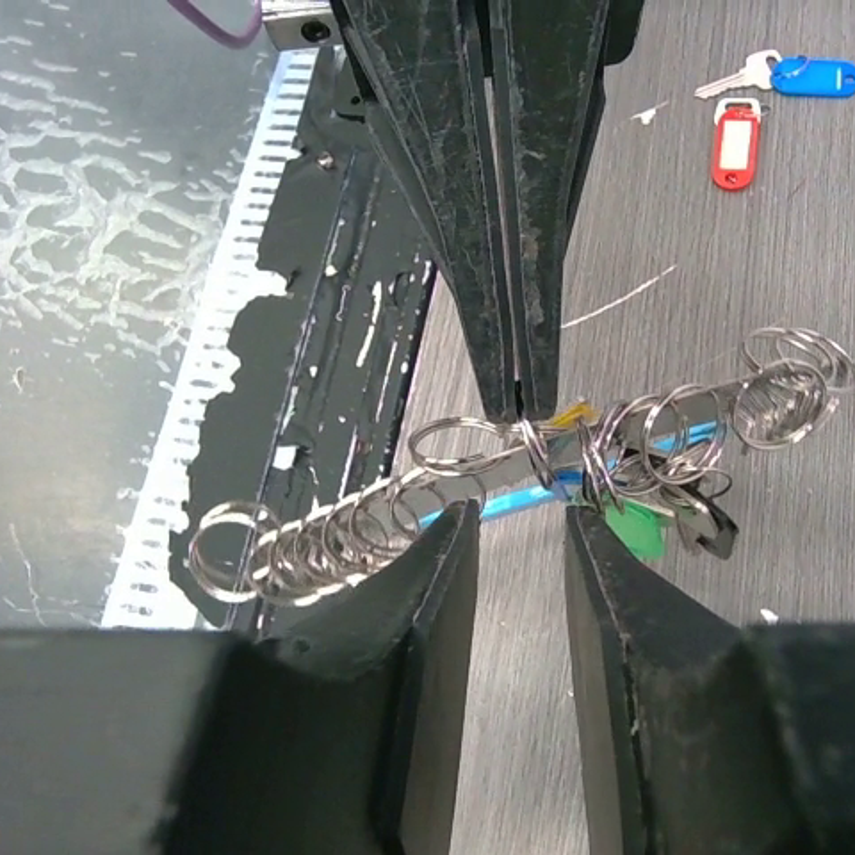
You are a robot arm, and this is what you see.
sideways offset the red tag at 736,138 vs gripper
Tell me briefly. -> My estimate is 11.4 centimeters to the right.
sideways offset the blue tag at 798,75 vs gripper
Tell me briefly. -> My estimate is 15.2 centimeters to the right.
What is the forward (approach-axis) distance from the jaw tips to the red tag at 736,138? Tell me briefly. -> That'd be 28.5 centimeters.
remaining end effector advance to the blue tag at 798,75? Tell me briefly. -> 32.0 centimeters ahead.
